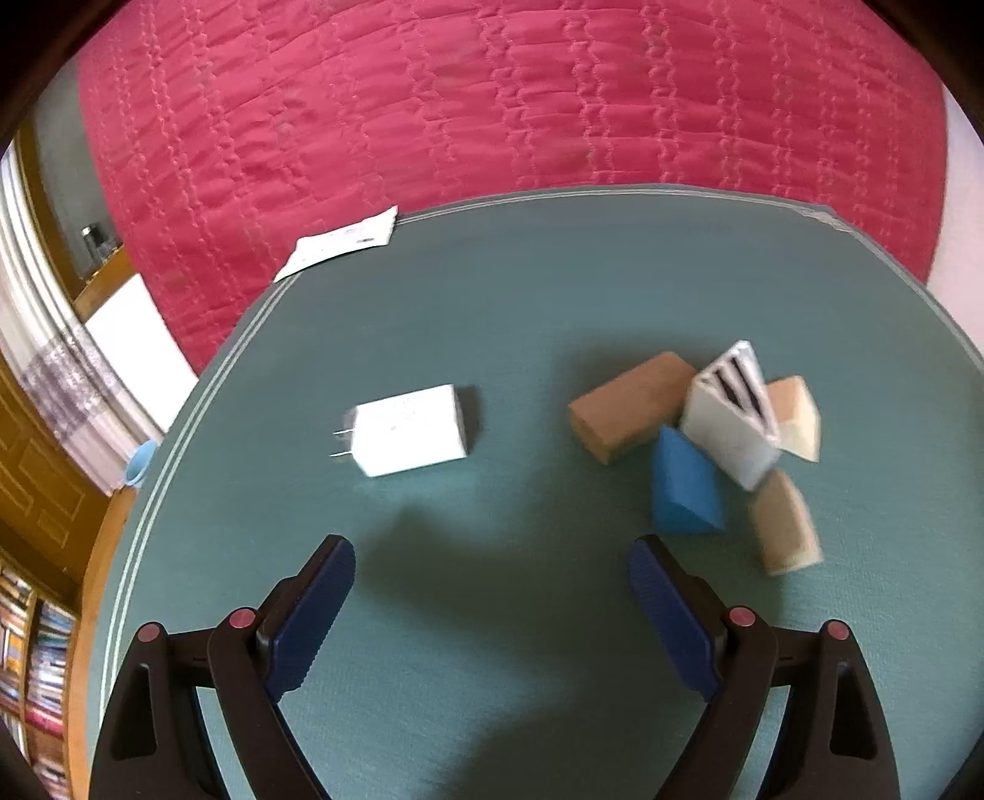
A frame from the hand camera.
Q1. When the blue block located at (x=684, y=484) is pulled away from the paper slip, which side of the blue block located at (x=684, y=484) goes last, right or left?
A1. left

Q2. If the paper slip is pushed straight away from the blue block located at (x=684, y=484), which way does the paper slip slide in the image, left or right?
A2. left

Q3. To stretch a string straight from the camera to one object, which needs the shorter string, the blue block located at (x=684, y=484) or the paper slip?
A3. the blue block

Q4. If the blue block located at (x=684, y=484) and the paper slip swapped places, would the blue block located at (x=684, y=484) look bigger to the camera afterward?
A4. no

